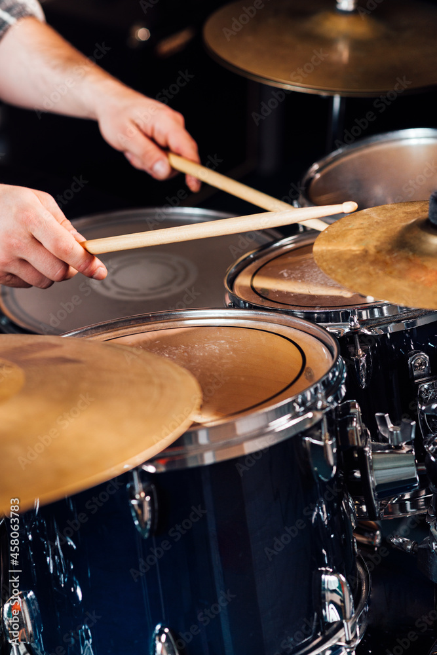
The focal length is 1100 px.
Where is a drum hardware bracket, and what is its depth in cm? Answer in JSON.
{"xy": [375, 460], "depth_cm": 118.1}
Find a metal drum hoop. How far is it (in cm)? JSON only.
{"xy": [249, 421], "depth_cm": 102.7}
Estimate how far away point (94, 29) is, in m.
2.52
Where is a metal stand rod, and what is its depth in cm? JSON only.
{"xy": [335, 122], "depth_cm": 217.4}
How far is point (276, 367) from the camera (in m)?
1.14
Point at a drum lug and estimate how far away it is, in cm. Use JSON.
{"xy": [322, 450], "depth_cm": 108.0}
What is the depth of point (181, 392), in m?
0.98
